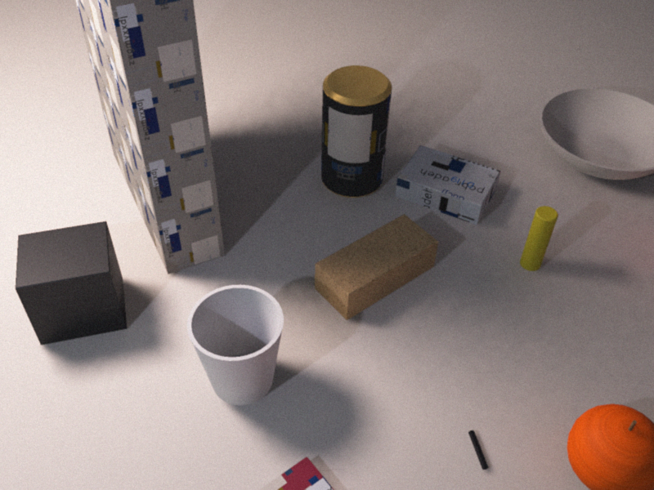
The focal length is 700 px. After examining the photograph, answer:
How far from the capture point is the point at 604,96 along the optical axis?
2.681 feet

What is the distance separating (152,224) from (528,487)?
1.269ft

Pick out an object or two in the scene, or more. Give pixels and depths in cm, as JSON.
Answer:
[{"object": "box", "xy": [447, 184], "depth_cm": 71.3}, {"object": "cup", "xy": [237, 335], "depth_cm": 57.7}, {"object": "can", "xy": [354, 130], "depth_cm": 66.9}, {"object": "cylinder", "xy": [539, 238], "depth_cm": 63.6}]

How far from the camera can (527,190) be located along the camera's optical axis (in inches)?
29.51

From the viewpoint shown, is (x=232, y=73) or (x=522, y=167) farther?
(x=232, y=73)

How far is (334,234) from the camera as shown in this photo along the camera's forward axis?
2.289ft

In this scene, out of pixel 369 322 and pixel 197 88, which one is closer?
pixel 197 88

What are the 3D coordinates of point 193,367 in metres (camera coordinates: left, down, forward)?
(0.111, 0.102, 0.586)

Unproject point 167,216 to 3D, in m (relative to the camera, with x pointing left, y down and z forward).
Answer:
(0.138, -0.024, 0.609)

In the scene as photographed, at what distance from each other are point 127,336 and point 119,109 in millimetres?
194

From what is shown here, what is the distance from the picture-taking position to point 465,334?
615 mm

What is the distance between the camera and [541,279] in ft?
2.169

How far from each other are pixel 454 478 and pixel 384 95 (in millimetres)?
344

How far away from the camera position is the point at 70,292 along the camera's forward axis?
0.563 metres

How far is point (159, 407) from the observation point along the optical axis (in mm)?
559

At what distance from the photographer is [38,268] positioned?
0.559 meters

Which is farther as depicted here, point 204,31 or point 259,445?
point 204,31

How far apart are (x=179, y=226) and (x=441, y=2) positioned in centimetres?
61.9
